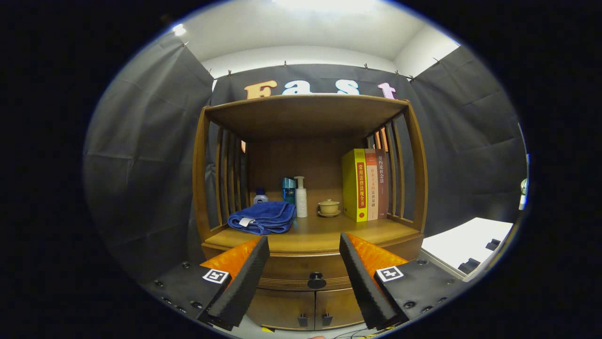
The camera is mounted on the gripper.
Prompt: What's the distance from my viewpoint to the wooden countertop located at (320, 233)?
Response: Roughly 403 millimeters.

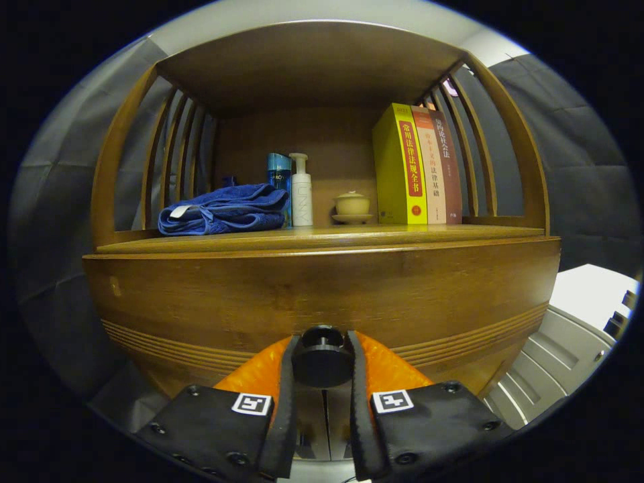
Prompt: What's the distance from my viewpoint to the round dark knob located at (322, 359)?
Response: Roughly 115 millimeters.

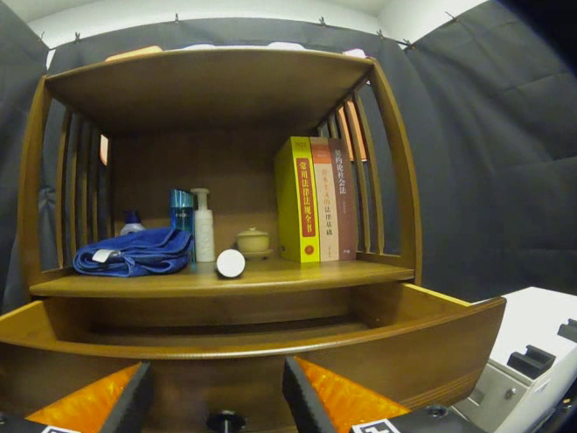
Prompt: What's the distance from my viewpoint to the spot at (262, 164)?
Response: Roughly 695 millimeters.

